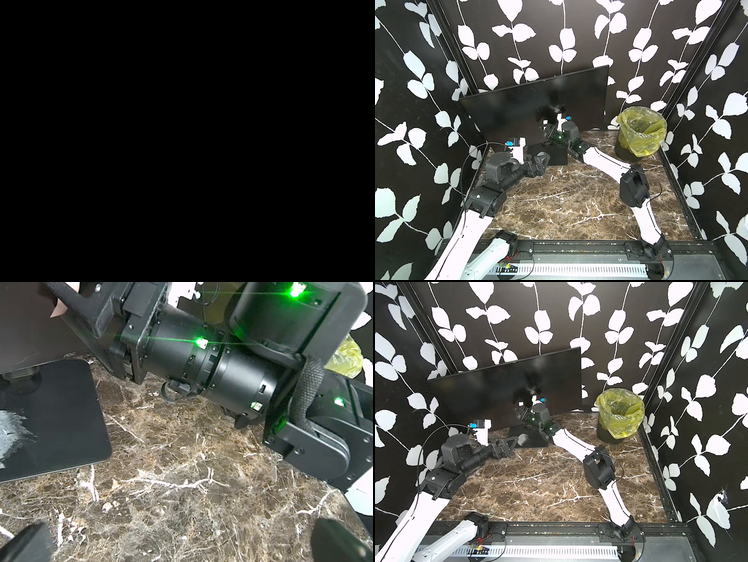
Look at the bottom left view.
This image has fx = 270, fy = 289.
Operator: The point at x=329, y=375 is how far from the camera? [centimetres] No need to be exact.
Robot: 21 cm
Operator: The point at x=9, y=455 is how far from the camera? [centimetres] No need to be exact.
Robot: 38 cm
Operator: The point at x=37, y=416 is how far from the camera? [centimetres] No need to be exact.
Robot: 43 cm
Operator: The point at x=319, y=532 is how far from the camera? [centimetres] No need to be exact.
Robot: 10 cm
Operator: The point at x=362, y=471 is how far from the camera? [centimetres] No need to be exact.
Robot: 20 cm
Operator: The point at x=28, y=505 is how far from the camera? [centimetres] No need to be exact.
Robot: 38 cm
